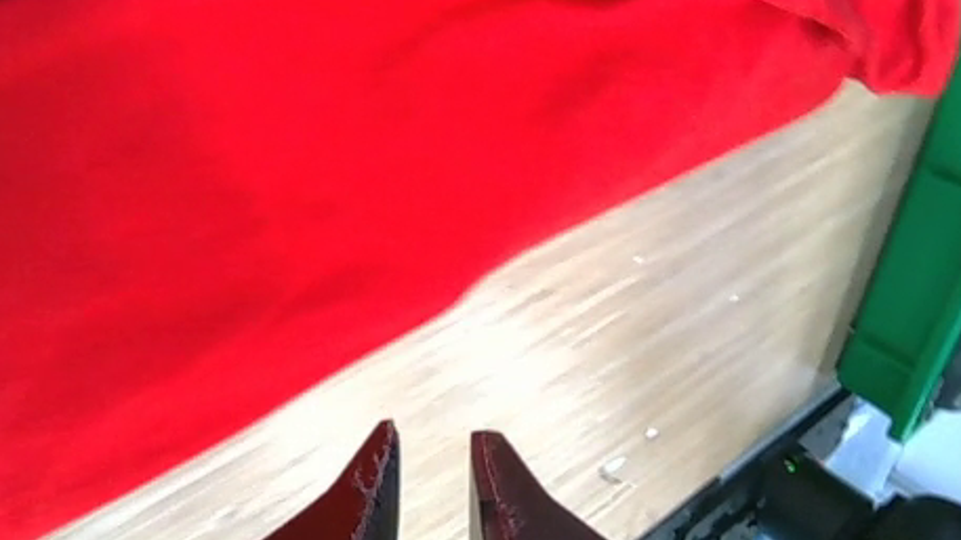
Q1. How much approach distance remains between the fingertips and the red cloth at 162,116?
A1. 0.062 metres

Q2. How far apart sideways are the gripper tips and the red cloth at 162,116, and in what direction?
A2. 0.057 metres to the left

